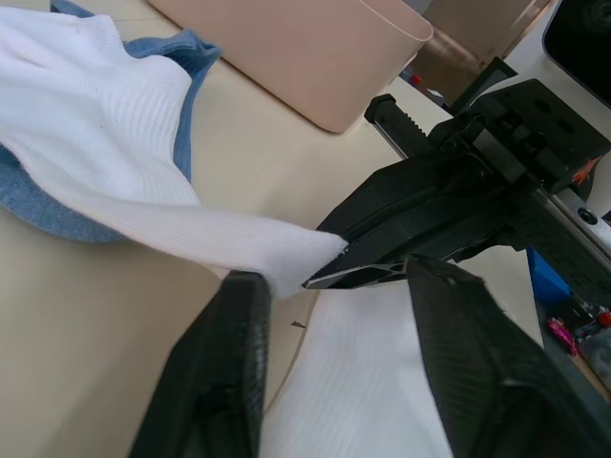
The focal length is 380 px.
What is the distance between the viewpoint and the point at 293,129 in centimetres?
31.7

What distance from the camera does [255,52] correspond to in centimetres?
30.1

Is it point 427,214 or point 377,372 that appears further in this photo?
point 377,372

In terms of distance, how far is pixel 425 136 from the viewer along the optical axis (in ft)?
0.516

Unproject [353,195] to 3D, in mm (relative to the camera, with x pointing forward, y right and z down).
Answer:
(113, 14, -10)

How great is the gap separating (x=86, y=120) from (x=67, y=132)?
1.5 cm

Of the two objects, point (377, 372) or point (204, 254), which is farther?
point (377, 372)

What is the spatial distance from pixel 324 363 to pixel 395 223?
0.300 ft

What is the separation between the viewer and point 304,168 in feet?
0.936

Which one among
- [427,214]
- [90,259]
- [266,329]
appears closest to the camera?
[266,329]

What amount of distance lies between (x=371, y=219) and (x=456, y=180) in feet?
0.109

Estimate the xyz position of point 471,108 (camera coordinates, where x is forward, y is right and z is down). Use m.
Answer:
(0.122, 0.054, -0.039)

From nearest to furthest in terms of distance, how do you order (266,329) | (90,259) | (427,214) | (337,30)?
(266,329) → (427,214) → (90,259) → (337,30)

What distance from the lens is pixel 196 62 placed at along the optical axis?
0.247 m

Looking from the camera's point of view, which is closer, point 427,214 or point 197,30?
point 427,214

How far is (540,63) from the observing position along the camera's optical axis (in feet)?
0.391

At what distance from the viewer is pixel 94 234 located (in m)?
0.145

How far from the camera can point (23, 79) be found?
164mm

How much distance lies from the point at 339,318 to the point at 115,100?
0.497ft

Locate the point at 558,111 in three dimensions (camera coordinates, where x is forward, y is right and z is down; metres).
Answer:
(0.115, 0.078, -0.036)

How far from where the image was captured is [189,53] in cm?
23.9

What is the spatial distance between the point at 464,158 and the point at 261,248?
75 mm
